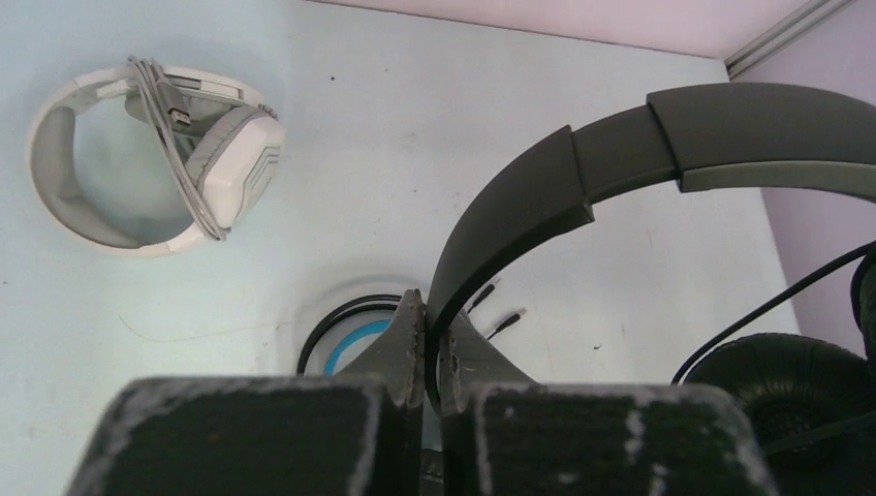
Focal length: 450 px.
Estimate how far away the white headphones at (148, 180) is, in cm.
38.9
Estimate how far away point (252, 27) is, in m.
0.514
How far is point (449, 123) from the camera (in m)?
0.564
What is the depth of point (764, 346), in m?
0.160
